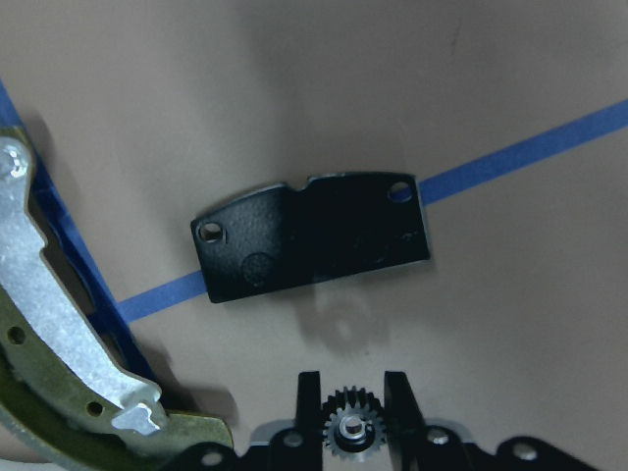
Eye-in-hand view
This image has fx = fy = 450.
true distance the point at (x=25, y=262) to the point at (x=91, y=122):
5.9cm.
depth to the point at (x=258, y=367):
19.9cm.
estimated depth of the point at (x=192, y=81):
17.6cm.
the point at (x=287, y=253) to the point at (x=258, y=367) dist:
5.7cm.
